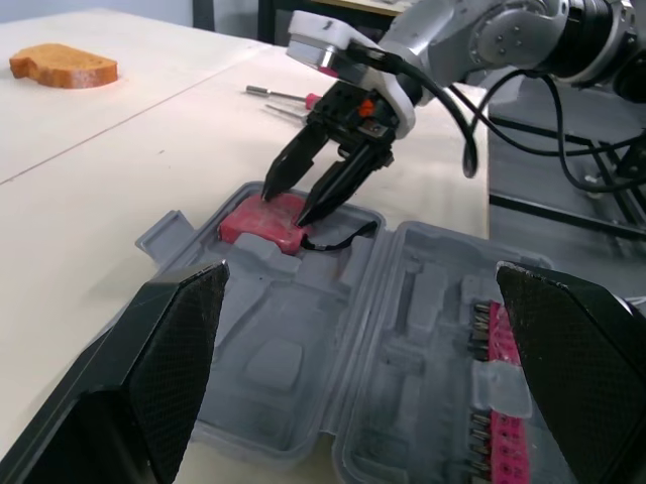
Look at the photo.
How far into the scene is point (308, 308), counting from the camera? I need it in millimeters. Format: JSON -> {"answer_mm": 242}
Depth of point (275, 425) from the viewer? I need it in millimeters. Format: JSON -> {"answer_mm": 183}
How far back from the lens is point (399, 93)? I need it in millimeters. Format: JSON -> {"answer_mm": 270}
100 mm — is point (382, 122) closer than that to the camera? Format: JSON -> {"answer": false}
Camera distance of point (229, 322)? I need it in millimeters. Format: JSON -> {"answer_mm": 227}
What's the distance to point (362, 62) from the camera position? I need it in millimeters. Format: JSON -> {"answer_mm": 227}
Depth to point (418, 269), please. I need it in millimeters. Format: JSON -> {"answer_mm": 271}
